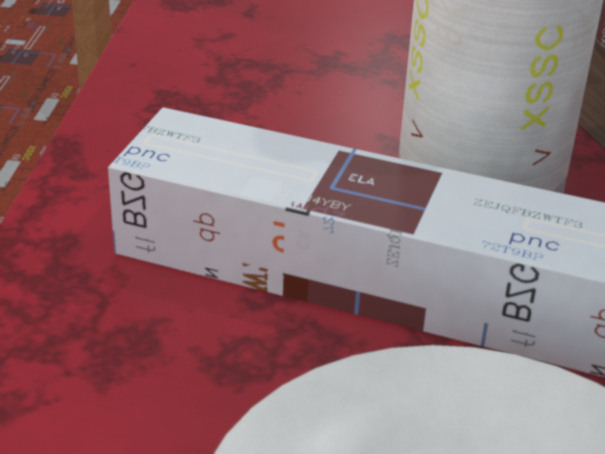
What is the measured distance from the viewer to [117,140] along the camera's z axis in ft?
1.586

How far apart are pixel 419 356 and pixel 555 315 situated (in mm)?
47

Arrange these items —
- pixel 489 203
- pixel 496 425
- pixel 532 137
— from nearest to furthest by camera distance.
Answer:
pixel 496 425, pixel 489 203, pixel 532 137

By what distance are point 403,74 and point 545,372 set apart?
0.718 feet

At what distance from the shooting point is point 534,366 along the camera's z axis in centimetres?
35.7

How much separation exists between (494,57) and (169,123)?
0.119m

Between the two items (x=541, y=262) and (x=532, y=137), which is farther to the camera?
(x=532, y=137)

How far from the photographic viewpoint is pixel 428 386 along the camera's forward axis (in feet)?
1.159

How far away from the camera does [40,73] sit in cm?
224.4

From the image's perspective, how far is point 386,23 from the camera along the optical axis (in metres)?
0.582

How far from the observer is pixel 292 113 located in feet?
1.662

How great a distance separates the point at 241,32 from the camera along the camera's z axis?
0.568 m

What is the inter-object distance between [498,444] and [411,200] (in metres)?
0.088

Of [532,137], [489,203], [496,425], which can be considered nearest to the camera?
[496,425]

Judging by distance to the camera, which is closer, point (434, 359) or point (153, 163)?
point (434, 359)

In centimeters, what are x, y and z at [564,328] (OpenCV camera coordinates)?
(8.4, 3.3, 37.0)

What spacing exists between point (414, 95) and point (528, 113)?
0.145 feet

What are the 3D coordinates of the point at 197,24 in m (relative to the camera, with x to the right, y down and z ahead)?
(-0.052, -0.101, 0.573)

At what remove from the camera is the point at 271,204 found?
1.256 feet

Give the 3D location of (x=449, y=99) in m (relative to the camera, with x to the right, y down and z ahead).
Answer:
(0.052, -0.045, 0.411)

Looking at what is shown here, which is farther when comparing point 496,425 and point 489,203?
point 489,203

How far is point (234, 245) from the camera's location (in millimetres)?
398

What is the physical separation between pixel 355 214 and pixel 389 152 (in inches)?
4.31
